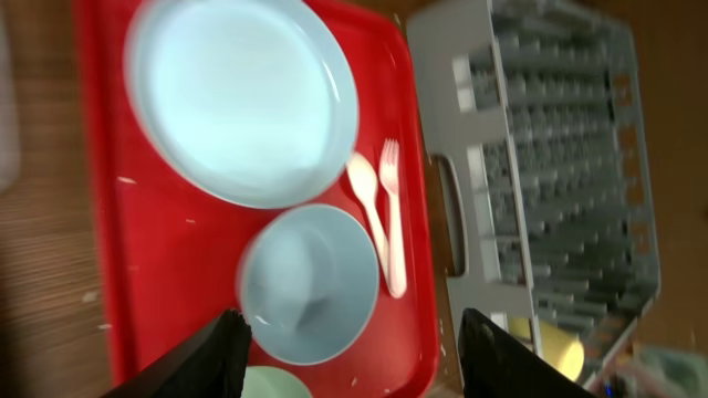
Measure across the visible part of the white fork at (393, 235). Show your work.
Actual span ≈ 16.5 cm
Edges: (388, 139), (397, 297)
Span in pixels = sqrt((397 - 388)^2 + (297 - 139)^2) = 158 px
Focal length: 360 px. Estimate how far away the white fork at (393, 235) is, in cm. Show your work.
Depth = focal length * actual span / span in pixels = 360 * 16.5 / 158 = 37.6 cm
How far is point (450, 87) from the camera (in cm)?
39.1
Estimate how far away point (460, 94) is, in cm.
38.5
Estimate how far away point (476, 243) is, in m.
0.40
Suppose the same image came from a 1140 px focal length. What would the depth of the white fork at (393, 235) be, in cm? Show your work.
Depth = focal length * actual span / span in pixels = 1140 * 16.5 / 158 = 119.1 cm
